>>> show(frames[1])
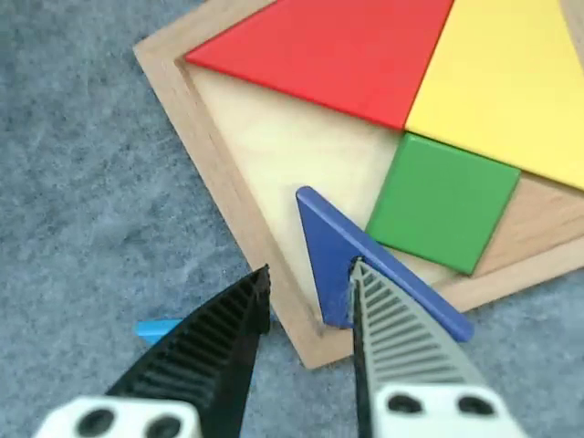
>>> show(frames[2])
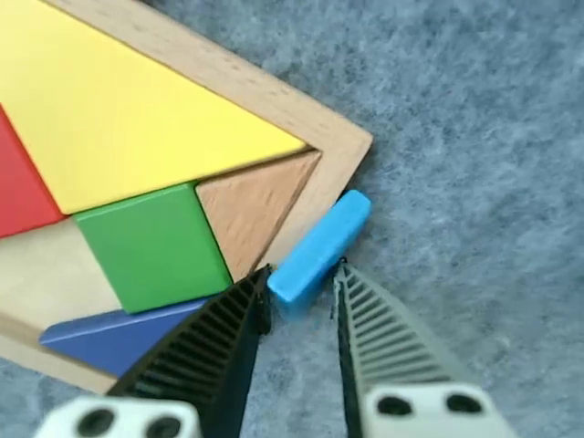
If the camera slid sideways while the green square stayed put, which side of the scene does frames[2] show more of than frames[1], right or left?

right

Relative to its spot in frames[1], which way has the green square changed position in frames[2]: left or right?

left

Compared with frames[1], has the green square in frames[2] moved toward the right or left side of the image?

left

